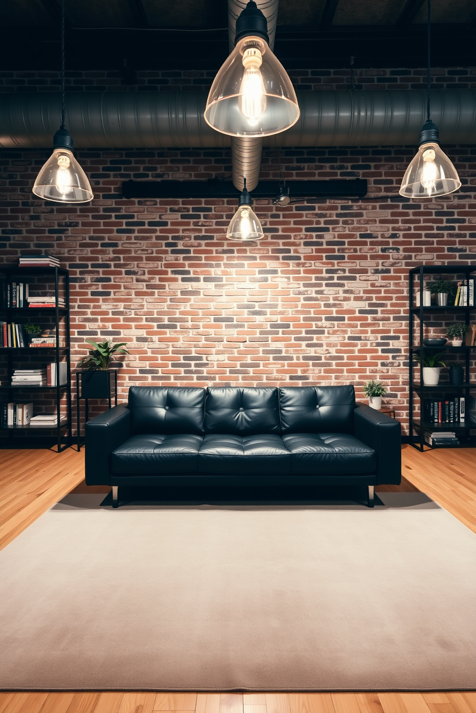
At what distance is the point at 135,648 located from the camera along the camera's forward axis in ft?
5.17

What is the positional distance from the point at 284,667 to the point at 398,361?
3792 mm

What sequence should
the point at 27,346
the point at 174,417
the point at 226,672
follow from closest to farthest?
the point at 226,672 < the point at 174,417 < the point at 27,346

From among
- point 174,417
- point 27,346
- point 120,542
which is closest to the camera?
point 120,542

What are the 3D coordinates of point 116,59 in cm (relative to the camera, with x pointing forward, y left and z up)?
(407, 120, 295)

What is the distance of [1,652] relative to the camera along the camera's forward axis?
1570mm

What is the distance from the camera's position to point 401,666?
1.48 metres

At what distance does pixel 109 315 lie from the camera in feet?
15.5

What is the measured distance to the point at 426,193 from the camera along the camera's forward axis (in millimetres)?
2596

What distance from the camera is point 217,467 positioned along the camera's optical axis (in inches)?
116

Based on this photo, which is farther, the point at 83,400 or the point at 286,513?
the point at 83,400

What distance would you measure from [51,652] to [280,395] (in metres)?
2.56

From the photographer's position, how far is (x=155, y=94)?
376 cm

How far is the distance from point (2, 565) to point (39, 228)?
377 centimetres

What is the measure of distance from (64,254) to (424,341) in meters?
4.14

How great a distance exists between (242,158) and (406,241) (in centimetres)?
217

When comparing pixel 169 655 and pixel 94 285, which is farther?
pixel 94 285

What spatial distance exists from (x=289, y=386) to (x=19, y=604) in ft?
9.01

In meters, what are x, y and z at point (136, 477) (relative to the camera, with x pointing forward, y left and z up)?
(2.97, 0.73, -0.88)

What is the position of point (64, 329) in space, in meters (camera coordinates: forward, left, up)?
(4.75, 2.00, 0.31)

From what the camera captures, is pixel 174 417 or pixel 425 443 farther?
pixel 425 443

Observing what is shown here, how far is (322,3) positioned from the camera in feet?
11.7

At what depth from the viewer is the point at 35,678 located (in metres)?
1.45
